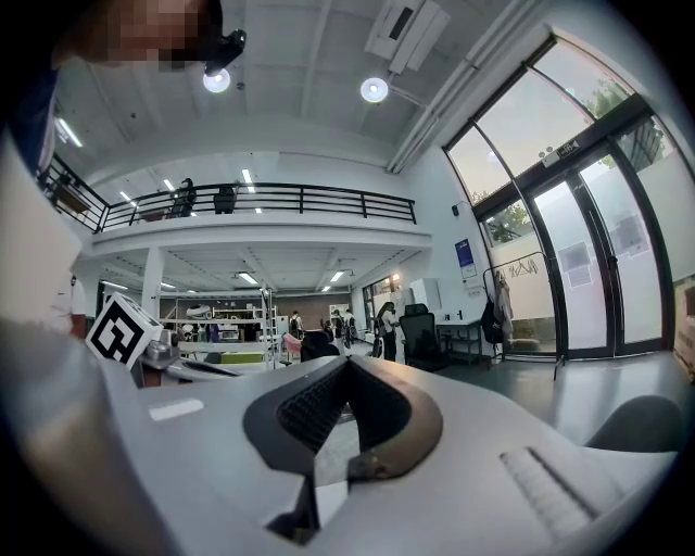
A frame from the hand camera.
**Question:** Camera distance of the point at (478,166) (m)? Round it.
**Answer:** 2.12 metres.

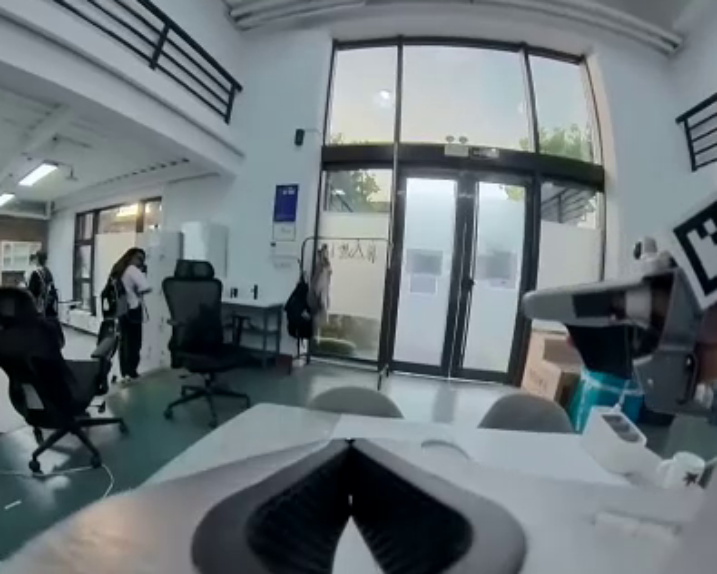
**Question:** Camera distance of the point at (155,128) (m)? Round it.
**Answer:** 1.81 metres.

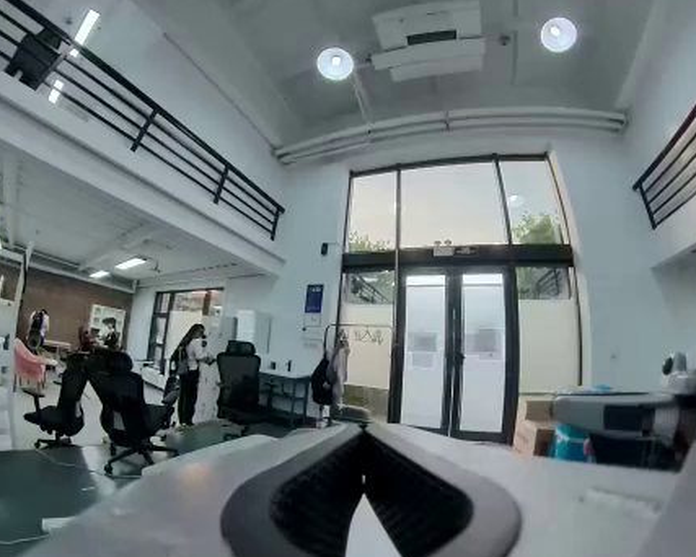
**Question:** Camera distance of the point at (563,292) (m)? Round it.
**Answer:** 2.58 metres.

